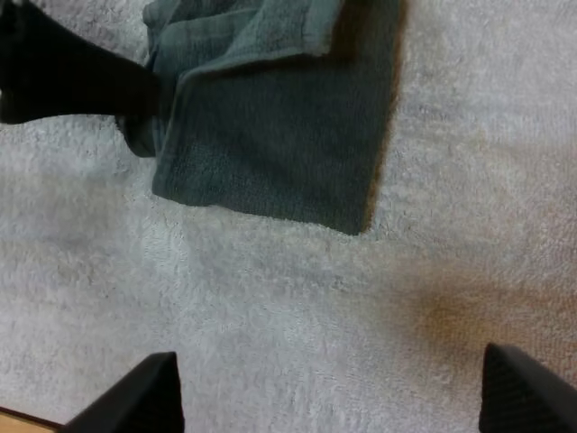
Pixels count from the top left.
Operator: Now find how far the spot at pixel column 281, row 142 is from the spot at pixel column 170, row 286.
(A) 18 cm (B) 11 cm
Robot: B
Operator: Tell me how far into the scene the spot at pixel column 184, row 296 sits, measured from the camera.
(A) 19 cm (B) 33 cm
Robot: B
Operator: camera to the spot at pixel column 170, row 286 distance pls
(A) 33 cm (B) 63 cm
Robot: A
